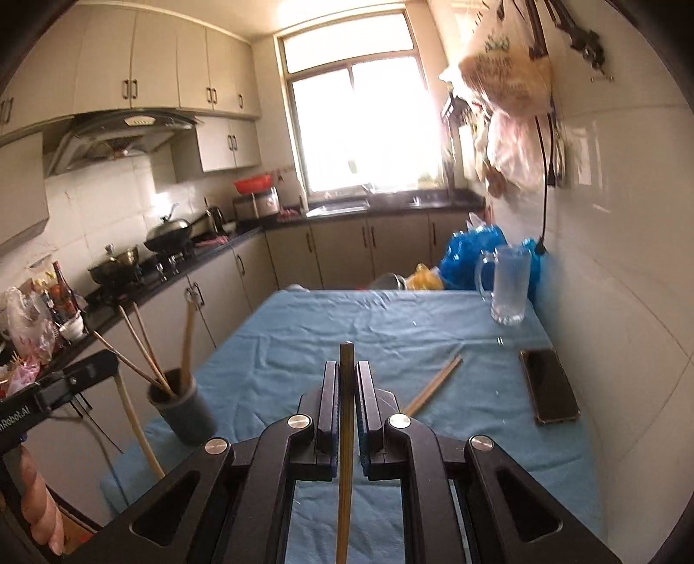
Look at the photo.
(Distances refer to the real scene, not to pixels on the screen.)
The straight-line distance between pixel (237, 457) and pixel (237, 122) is 8 feet.
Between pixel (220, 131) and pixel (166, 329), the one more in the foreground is pixel (166, 329).
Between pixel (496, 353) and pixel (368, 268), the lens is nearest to pixel (496, 353).
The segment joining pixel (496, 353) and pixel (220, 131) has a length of 7 feet.
